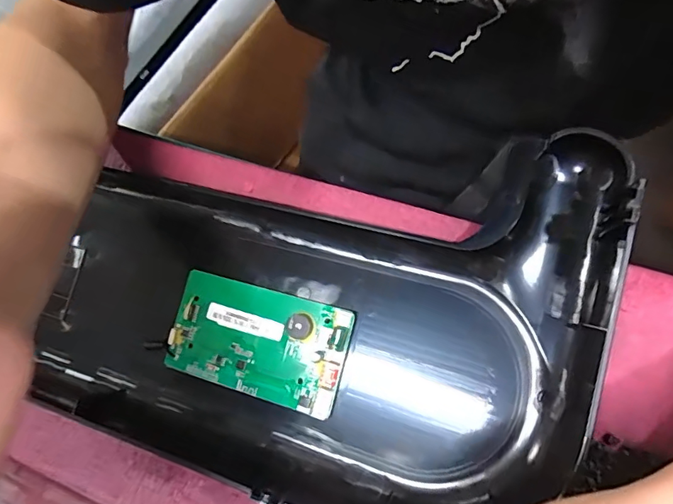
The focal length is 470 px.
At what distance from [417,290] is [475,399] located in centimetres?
6.4

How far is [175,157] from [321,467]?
217 mm

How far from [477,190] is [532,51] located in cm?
11.6

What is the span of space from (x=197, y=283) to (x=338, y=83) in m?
0.270

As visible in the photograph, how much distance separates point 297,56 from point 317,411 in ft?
1.903

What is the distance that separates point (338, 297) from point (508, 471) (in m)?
0.122

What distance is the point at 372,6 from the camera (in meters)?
0.370

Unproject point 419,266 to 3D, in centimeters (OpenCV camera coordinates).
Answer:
(4.6, 0.8, 26.0)

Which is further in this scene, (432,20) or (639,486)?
(432,20)

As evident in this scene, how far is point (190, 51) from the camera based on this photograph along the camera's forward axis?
704mm

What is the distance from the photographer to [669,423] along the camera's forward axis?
220 mm

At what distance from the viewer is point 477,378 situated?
243mm

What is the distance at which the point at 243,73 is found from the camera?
0.654 m

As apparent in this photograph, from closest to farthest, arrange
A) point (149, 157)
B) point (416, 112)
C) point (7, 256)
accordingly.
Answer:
point (7, 256), point (149, 157), point (416, 112)

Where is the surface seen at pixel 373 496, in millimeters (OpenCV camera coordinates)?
(19, 128, 243)

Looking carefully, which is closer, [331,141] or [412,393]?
[412,393]

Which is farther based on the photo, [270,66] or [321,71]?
[270,66]

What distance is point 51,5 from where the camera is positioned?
0.868ft

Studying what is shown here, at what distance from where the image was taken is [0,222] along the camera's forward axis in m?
0.176

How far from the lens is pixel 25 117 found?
22.0cm

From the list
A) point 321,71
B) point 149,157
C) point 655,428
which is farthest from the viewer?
point 321,71

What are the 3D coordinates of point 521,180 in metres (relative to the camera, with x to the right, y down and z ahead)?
(0.094, -0.036, 0.237)

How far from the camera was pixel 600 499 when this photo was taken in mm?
150
